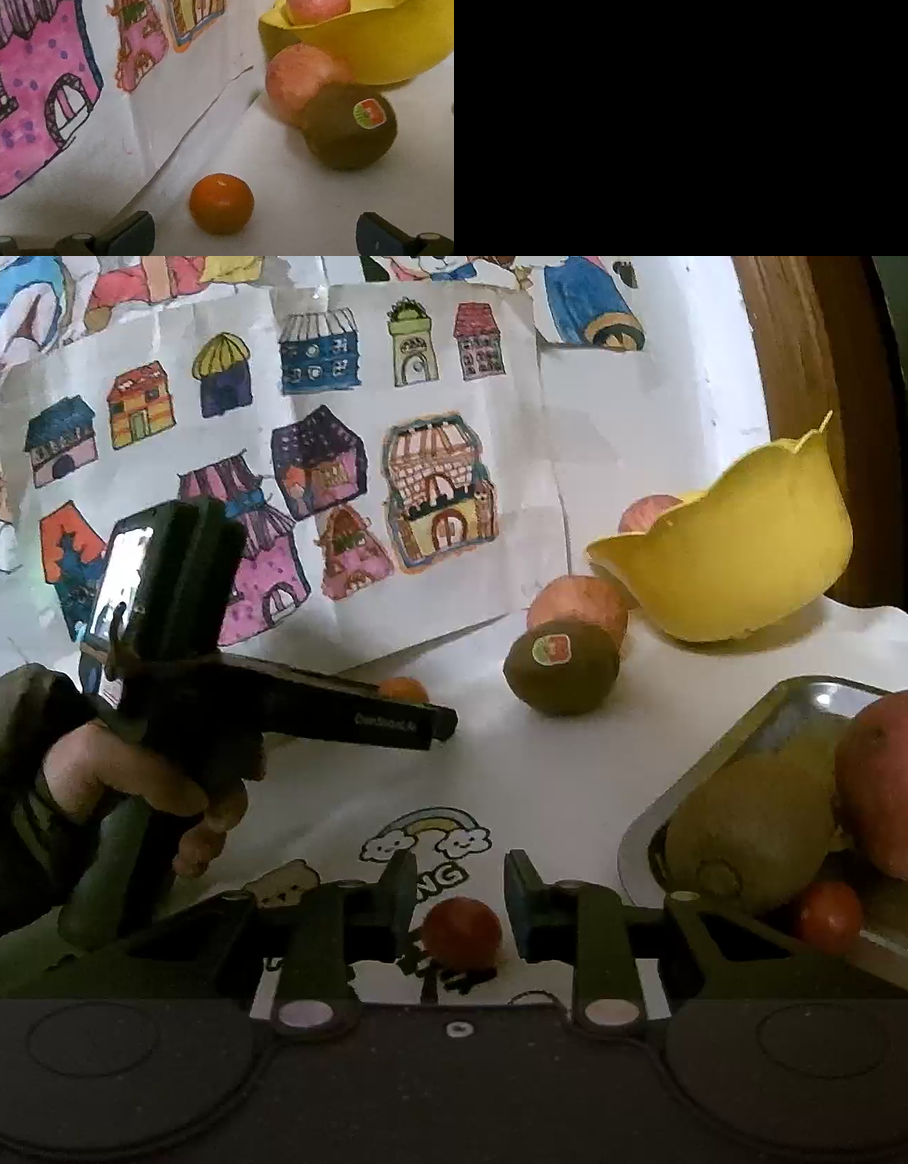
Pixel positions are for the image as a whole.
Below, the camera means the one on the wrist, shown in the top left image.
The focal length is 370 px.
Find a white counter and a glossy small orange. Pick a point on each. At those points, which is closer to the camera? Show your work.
White counter: at (425, 180), depth ≈ 22.5 cm
Glossy small orange: at (220, 203), depth ≈ 18.4 cm
Comparison: 18.4 < 22.5
Closer to the camera: glossy small orange
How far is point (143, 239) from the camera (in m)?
0.126
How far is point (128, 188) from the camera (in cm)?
16.4
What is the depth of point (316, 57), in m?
0.261
